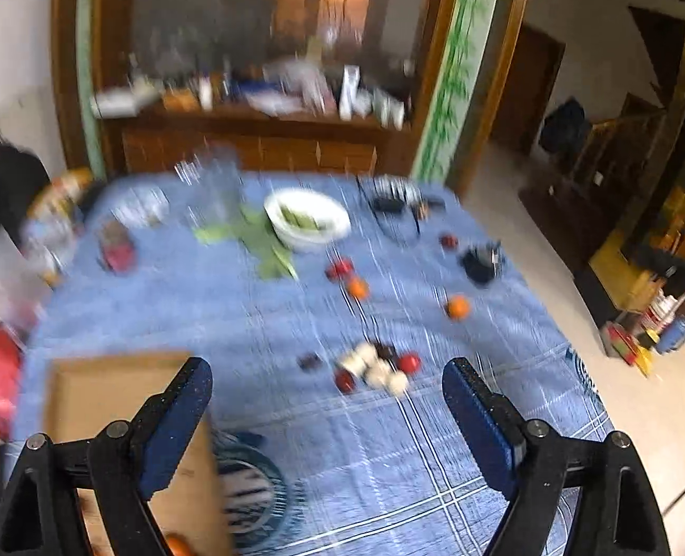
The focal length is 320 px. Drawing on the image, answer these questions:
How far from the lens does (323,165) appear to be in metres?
1.057

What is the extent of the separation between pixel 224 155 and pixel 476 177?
3.138 metres

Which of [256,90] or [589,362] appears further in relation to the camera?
[589,362]

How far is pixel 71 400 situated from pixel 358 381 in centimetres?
37.8

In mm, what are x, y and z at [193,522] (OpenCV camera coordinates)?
(-146, 249, 231)

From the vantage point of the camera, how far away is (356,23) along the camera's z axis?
861mm

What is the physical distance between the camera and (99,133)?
915 mm

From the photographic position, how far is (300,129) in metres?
0.964

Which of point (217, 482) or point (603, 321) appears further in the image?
point (603, 321)

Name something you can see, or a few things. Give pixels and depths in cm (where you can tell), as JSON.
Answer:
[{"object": "white bowl", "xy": [307, 220], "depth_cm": 56.8}, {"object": "blue-clothed table", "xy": [203, 306], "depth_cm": 42.9}, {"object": "open cardboard box", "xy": [119, 391], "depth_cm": 31.0}, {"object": "orange fruit", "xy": [179, 548]}, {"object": "green leaf", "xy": [266, 243], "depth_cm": 53.7}, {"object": "wooden cabinet", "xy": [250, 143], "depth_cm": 98.0}]

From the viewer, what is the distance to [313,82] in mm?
899

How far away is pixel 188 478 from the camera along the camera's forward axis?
0.265 metres

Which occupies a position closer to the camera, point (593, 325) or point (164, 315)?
point (164, 315)

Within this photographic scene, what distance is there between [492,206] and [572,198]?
1.069m

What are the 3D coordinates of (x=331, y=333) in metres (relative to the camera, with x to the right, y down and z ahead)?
(-0.015, 0.077, 0.444)

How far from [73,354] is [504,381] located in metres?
0.612

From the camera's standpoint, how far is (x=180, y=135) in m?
0.939

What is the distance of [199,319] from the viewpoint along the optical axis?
1.359 ft
